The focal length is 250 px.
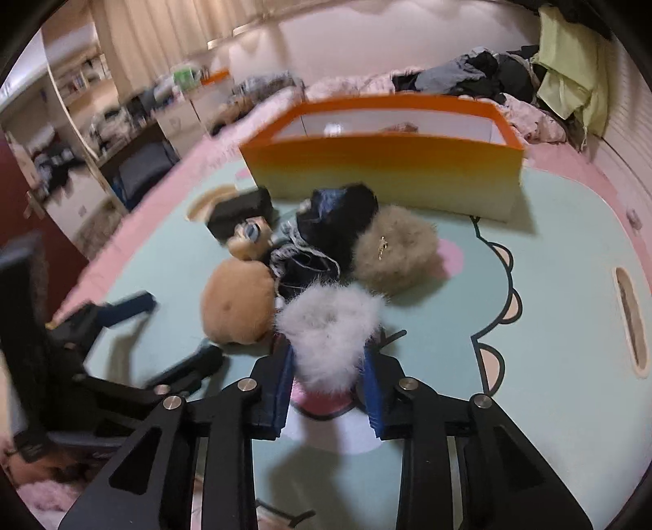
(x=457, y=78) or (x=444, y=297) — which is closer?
(x=444, y=297)

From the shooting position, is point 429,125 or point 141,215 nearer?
point 429,125

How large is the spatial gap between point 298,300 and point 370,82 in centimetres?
110.3

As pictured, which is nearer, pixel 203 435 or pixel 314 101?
pixel 203 435

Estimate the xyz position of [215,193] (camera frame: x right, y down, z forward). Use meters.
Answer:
(-0.148, -0.109, 0.308)

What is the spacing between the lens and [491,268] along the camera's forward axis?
0.140 m

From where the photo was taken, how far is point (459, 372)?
0.108m

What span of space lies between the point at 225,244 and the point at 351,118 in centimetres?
20.2

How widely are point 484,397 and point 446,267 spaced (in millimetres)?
101

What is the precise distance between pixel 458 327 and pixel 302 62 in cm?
150.0

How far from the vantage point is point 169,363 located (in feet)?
0.487

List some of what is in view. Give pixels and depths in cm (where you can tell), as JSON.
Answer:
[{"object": "white fluffy pompom", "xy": [330, 330], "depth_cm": 11.2}, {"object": "orange box", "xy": [383, 163], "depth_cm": 16.7}, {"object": "table", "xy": [550, 367]}]

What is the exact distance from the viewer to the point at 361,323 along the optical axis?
0.368 ft

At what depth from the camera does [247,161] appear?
0.701ft

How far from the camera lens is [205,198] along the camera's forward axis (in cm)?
30.7

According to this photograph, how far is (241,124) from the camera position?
1.431ft

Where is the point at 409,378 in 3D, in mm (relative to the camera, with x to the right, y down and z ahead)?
(29, 36, 78)

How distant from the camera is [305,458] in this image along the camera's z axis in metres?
0.098
